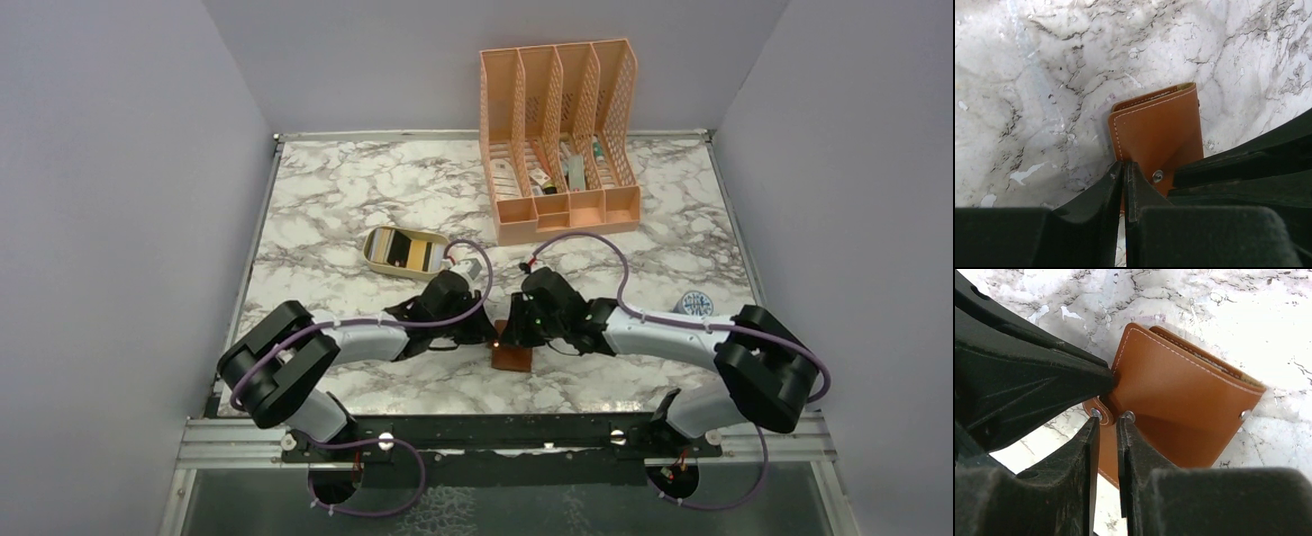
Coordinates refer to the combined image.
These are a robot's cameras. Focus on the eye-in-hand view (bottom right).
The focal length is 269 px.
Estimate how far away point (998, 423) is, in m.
0.139
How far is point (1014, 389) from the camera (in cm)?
13.0
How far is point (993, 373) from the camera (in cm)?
11.8
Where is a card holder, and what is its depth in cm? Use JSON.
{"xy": [1179, 400], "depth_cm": 14.8}
